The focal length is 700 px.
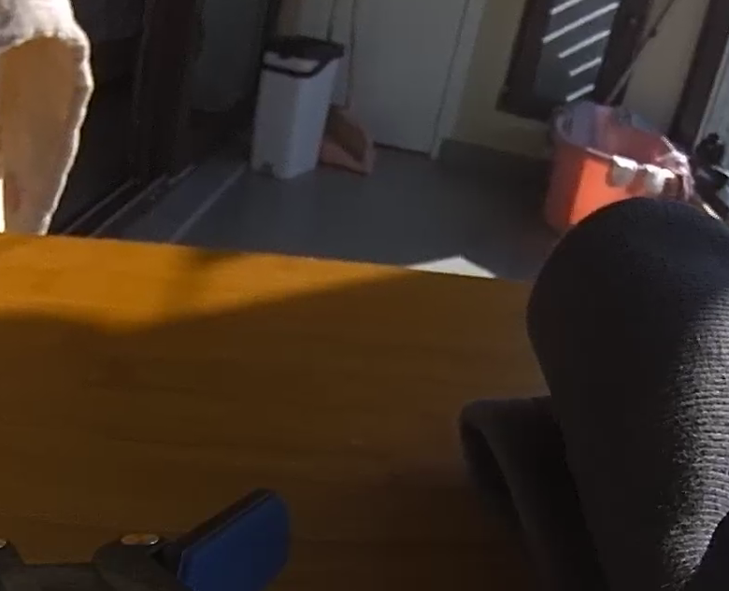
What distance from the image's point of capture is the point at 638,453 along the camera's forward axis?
5.45 inches

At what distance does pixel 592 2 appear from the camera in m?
2.27

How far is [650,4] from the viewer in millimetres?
2230

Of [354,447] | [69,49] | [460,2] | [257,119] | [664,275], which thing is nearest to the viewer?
[664,275]

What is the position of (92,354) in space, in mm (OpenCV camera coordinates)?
(-105, 21, 252)

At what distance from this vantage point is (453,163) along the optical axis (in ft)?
8.06

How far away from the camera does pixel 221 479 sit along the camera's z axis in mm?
208

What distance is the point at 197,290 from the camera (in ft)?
1.00

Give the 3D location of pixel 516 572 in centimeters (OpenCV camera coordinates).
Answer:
(4.2, 8.1, 18.9)

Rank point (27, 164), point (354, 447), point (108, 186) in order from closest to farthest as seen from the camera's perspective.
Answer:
point (354, 447) → point (27, 164) → point (108, 186)

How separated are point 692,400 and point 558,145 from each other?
204.0 centimetres

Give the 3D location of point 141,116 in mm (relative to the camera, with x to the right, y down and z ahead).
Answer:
(-559, -435, 1623)

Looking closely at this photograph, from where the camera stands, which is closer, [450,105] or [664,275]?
[664,275]

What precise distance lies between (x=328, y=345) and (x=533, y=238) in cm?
175.7

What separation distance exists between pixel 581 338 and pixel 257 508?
0.09 metres

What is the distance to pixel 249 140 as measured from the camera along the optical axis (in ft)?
7.11

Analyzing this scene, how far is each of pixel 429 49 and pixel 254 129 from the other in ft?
2.42

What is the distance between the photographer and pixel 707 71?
224.2 centimetres

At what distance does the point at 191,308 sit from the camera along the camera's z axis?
293mm

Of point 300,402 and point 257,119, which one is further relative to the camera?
point 257,119

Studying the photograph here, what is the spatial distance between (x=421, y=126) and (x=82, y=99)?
7.152 feet

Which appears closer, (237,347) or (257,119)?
(237,347)

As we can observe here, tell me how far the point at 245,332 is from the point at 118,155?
1.61 meters
